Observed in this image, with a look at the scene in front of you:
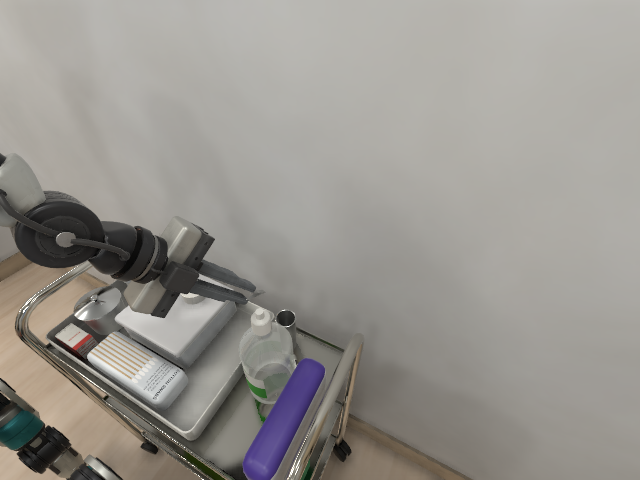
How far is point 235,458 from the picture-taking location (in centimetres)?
52.8

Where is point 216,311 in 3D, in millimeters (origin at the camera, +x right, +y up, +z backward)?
(-219, -151, -656)

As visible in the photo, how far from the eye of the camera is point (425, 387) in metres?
0.80

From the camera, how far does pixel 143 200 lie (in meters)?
0.89

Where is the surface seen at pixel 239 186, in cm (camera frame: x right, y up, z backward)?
(-17.2, 11.5, -66.4)

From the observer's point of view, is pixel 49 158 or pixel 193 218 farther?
pixel 49 158

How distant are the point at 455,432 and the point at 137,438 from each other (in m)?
1.11

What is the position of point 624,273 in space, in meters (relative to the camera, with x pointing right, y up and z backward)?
(0.406, -0.045, -0.414)

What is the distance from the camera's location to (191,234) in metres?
0.40

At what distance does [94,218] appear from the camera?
1.045 feet

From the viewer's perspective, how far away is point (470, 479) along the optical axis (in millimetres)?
996

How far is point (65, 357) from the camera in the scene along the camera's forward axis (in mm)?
655

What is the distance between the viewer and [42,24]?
64.2cm

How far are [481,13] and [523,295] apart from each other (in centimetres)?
40.8

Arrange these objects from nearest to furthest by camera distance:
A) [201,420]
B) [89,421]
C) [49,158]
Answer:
1. [201,420]
2. [49,158]
3. [89,421]

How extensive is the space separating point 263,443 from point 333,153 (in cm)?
44.7

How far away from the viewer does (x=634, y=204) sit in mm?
363

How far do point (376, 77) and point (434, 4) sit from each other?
0.10m

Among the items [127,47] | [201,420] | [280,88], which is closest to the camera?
[280,88]

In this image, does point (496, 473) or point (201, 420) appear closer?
point (201, 420)

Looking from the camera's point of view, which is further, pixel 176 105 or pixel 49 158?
pixel 49 158

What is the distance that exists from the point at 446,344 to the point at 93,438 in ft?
4.29

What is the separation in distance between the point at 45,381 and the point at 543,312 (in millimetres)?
1766
